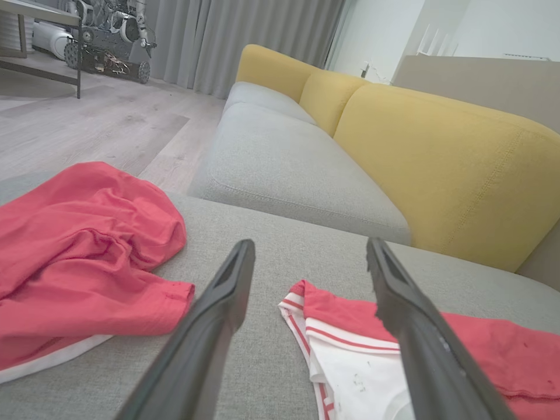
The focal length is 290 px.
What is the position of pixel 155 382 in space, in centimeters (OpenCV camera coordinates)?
(-2.5, 3.4, 5.7)

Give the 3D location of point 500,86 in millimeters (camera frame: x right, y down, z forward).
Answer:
(802, -453, 962)

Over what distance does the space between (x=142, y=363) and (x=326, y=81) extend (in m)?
2.08

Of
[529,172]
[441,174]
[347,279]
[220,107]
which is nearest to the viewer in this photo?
[347,279]

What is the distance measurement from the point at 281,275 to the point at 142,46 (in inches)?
128.88

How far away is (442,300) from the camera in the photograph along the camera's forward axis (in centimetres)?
35.1

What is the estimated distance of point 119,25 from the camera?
2.77 meters

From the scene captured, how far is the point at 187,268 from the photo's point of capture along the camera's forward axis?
0.29 metres

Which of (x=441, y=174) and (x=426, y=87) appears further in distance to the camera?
(x=426, y=87)

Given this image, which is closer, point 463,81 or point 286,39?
point 463,81

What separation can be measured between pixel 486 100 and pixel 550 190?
0.57 m

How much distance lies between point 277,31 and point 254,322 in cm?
367.5

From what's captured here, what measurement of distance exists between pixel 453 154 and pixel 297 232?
0.53m

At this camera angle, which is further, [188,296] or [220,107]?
[220,107]

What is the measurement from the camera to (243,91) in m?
2.01

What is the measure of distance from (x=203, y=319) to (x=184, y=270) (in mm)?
227

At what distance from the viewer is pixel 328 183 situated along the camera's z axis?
71.8 centimetres

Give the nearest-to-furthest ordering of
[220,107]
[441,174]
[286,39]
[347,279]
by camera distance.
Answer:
[347,279] → [441,174] → [220,107] → [286,39]

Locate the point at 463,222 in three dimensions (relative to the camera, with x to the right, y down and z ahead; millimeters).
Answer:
(446, 30, 649)

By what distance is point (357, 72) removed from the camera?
2.35m

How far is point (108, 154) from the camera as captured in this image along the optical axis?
1.32 metres

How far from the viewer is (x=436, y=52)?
1.65 metres

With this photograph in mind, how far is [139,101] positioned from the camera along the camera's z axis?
2.26m
